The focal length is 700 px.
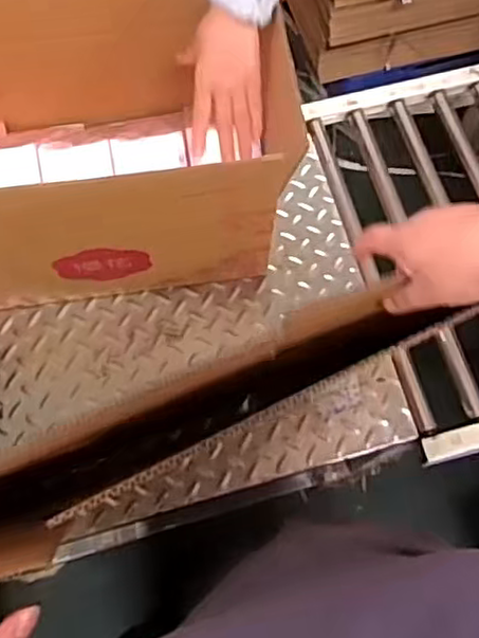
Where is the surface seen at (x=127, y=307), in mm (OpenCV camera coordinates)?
(-165, -21, 1047)

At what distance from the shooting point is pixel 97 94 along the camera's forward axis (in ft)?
3.433

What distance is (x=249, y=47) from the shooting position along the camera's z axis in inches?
28.68

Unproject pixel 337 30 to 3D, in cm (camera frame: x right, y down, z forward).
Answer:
(21.6, -63.2, 145.0)

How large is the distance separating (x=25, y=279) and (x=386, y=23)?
3.205ft

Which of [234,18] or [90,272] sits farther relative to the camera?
[90,272]

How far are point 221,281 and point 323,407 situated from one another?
8.92 inches

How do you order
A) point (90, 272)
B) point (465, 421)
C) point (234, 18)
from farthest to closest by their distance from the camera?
point (465, 421)
point (90, 272)
point (234, 18)

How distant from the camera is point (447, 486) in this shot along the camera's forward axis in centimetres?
156.1

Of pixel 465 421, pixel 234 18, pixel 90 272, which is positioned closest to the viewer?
pixel 234 18

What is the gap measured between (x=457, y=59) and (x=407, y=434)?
3.461 feet

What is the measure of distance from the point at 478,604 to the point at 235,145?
0.603m

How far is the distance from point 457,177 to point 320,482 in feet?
2.037

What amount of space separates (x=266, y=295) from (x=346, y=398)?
0.185 meters

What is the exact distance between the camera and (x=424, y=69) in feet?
5.353

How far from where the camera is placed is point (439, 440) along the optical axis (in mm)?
1002

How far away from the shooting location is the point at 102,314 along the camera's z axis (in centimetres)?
104.0

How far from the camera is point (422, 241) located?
1.549 ft

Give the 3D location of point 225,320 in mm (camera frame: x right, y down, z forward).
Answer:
(-20, -2, 1035)

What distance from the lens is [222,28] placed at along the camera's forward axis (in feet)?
2.346

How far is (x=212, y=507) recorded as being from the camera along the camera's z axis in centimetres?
148.8
